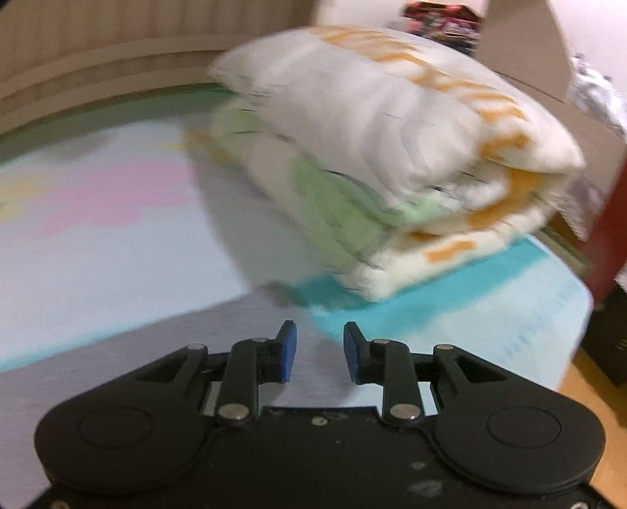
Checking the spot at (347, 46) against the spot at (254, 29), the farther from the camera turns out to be the spot at (254, 29).
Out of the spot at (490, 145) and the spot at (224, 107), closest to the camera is the spot at (490, 145).
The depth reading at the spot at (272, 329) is 26.8 centimeters.
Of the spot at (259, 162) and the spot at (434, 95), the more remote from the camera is the spot at (259, 162).
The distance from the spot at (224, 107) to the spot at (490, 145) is 49.8 centimeters.
